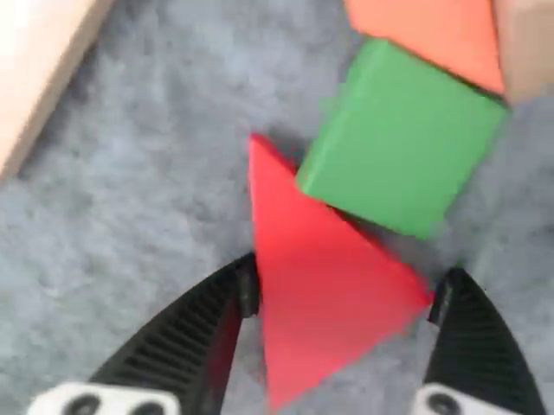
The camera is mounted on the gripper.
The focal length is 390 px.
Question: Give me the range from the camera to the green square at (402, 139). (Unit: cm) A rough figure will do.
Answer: It's roughly 9 cm from the lens.

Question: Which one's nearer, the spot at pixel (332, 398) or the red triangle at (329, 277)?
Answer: The red triangle at (329, 277) is closest.

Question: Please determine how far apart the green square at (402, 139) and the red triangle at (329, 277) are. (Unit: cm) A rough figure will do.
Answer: I get 4 cm.

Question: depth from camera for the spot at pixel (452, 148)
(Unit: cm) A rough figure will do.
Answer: Around 9 cm.

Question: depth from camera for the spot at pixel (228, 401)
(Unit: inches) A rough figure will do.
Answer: Its depth is about 6 in.

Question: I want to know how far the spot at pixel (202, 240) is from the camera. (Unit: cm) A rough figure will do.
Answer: It's roughly 11 cm from the lens.

